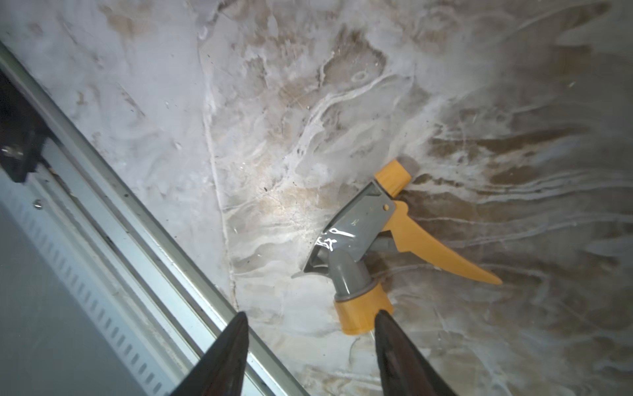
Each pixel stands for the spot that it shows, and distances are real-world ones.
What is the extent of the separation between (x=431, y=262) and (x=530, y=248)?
0.167 feet

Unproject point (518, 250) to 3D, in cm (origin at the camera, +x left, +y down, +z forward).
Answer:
(-10.9, 2.7, 11.7)

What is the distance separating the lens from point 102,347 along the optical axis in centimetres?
22.4

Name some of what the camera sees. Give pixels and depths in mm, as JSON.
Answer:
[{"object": "yellow nozzle", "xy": [363, 239], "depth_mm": 121}]

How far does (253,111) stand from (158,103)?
8.4 centimetres

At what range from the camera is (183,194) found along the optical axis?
0.579 feet

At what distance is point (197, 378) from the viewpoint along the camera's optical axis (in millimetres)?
62

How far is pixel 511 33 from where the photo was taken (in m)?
0.11

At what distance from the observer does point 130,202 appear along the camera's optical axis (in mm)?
197

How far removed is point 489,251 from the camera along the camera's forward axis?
4.76 inches

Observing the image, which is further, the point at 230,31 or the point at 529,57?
the point at 230,31

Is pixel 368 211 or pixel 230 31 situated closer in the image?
pixel 368 211

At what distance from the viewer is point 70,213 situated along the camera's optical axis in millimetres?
219

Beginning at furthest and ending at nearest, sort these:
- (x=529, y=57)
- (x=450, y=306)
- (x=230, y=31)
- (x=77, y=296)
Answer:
(x=77, y=296)
(x=230, y=31)
(x=450, y=306)
(x=529, y=57)

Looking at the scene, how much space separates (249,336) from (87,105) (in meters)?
0.23

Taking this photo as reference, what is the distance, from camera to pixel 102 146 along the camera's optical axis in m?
0.20

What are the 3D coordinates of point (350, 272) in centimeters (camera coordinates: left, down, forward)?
(-2.1, 3.9, 12.2)

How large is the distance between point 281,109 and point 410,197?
0.10m
